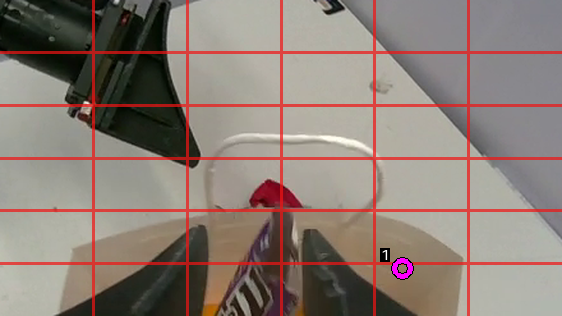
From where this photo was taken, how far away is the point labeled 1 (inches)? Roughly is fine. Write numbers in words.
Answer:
Twelve inches.
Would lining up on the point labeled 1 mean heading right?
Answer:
Yes.
